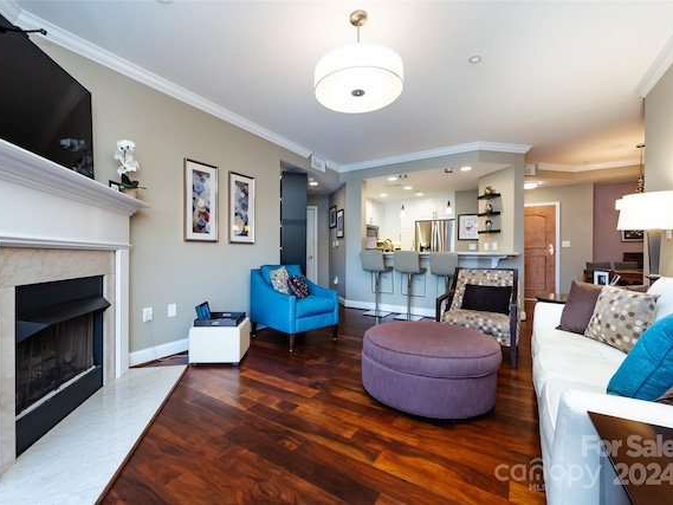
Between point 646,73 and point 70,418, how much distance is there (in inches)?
195

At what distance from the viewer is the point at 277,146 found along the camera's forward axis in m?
3.91

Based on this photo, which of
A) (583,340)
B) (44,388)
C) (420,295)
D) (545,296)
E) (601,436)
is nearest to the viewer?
(601,436)

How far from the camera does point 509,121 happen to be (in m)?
3.51

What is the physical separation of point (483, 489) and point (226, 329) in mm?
2039

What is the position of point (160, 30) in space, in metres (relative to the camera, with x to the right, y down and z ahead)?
(-1.24, -1.56, 2.03)

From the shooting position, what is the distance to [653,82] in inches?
106

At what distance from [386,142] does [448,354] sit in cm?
320

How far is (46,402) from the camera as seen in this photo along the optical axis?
5.06ft

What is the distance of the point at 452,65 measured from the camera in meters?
2.45

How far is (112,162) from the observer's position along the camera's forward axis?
2318 millimetres

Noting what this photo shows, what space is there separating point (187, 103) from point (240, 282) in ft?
6.30

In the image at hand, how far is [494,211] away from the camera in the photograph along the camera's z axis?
470cm

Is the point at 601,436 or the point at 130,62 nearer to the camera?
the point at 601,436

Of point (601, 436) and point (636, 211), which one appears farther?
point (636, 211)

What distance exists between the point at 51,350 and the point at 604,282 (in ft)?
15.7

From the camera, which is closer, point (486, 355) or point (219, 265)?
point (486, 355)

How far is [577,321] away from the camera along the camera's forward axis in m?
2.09

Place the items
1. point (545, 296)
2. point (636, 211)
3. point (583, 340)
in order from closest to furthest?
1. point (583, 340)
2. point (636, 211)
3. point (545, 296)

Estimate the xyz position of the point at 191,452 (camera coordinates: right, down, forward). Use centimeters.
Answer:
(-72, 99, 144)

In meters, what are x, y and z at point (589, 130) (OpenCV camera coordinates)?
(3.15, -1.53, 3.84)

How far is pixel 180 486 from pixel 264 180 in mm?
3151

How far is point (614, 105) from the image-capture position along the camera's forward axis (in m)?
3.20
